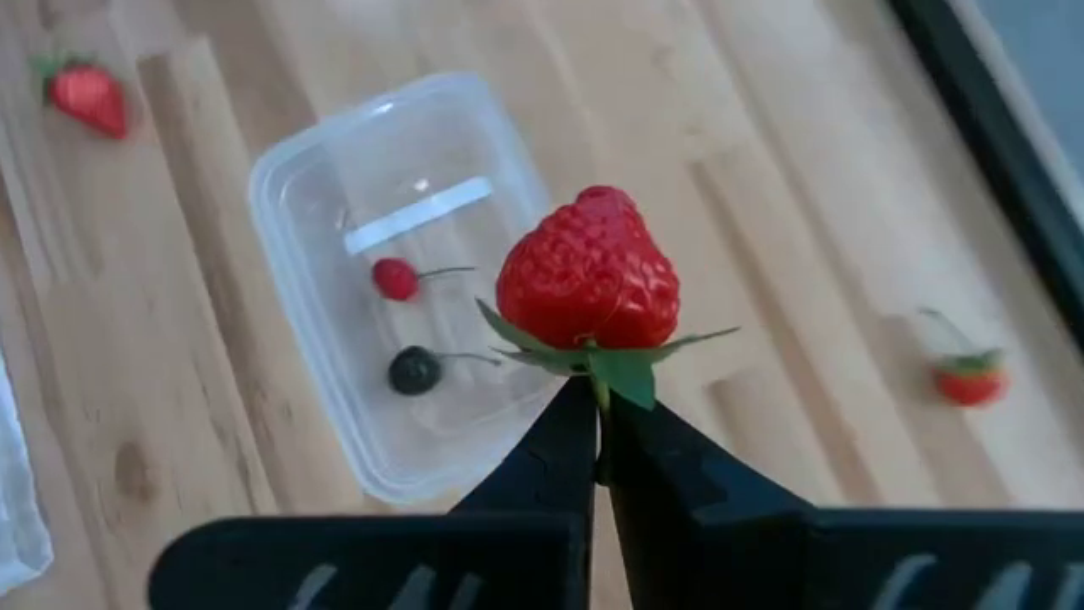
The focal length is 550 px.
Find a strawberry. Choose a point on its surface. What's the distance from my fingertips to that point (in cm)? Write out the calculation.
Where the fingertips would meet: pixel (605, 399), depth ≈ 10.9 cm
Strawberry: pixel (85, 92), depth ≈ 28.7 cm
Ahead = object depth - fingertip depth = 28.7 - 10.9 = 17.8 cm
Right of the fingertips ≈ -25.9 cm
Down from the fingertips ≈ -13.2 cm
Distance = sqrt(ahead^2 + right^2 + down^2) = sqrt(17.8^2 + (-25.9)^2 + (-13.2)^2) = 34.1 cm
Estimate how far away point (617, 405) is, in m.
0.090
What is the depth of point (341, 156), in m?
0.267
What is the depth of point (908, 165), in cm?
29.9
